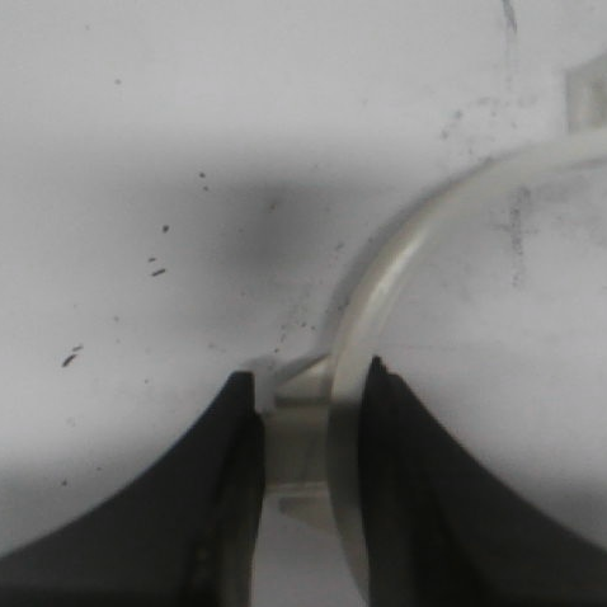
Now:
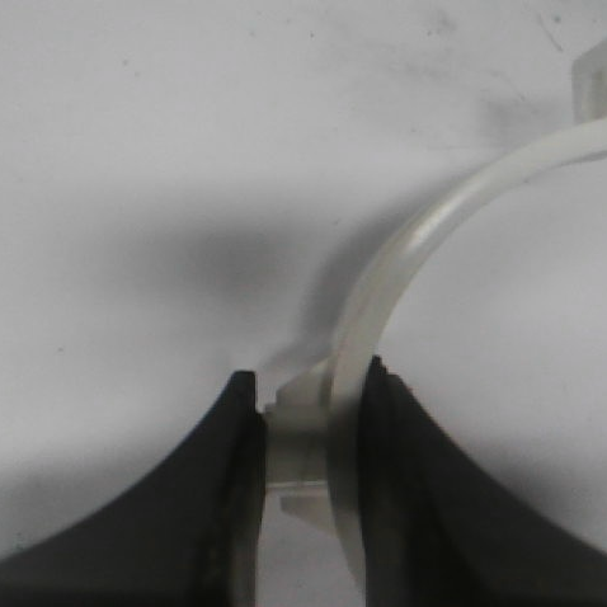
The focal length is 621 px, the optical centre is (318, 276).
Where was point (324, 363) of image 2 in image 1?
moved
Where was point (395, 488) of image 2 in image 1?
on the gripper
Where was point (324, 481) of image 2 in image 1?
moved
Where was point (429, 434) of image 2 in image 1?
on the gripper
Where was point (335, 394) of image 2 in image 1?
moved
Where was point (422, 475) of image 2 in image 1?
on the gripper
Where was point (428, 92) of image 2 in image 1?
out of view
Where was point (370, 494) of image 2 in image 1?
on the gripper
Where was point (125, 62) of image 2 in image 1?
out of view
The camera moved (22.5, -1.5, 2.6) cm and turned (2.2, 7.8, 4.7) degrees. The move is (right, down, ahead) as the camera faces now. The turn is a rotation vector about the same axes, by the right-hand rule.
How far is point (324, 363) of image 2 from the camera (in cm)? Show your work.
In image 1: it moved, so can't triangulate
Depth ≈ 13.0 cm
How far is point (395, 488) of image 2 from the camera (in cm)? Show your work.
In image 1: it moves with the camera, so can't triangulate
Depth ≈ 9.5 cm
